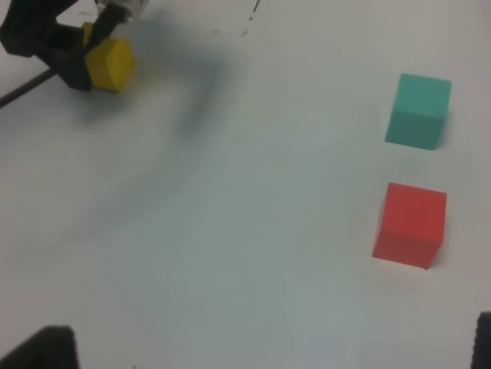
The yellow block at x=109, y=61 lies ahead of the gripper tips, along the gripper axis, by 36.6 cm.
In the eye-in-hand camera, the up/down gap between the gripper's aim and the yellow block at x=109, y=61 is 2.1 cm up.
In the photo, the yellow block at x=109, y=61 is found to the left of the gripper.
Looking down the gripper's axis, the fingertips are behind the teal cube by 30.5 cm.
